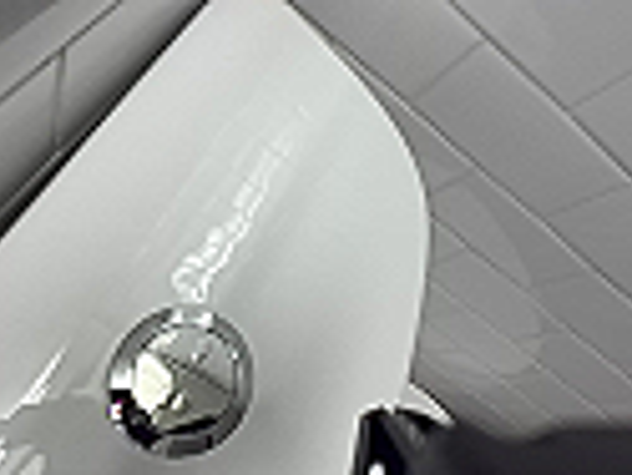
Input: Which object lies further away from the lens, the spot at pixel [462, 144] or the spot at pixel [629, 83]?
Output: the spot at pixel [462, 144]
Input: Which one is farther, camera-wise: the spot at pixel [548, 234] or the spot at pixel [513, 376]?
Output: the spot at pixel [513, 376]
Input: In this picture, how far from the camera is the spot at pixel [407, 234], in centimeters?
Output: 29.4 cm
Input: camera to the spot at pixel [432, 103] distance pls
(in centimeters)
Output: 36.2 cm
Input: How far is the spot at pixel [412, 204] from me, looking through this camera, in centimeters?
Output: 30.4 cm
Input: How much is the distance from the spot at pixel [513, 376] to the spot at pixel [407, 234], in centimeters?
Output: 43.2 cm
